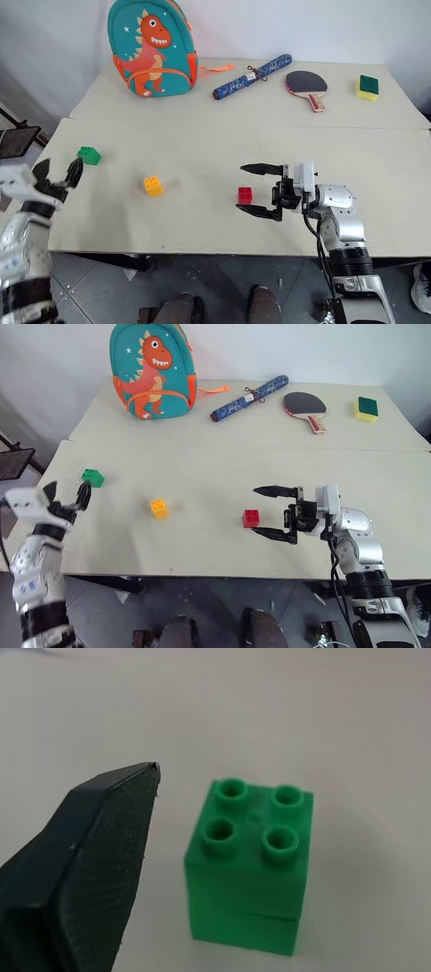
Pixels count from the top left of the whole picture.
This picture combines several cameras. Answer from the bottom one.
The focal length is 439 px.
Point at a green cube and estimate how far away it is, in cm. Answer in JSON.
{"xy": [250, 866], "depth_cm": 10.9}
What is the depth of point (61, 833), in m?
0.065
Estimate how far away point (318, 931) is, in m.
0.124
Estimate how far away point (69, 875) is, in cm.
6.1
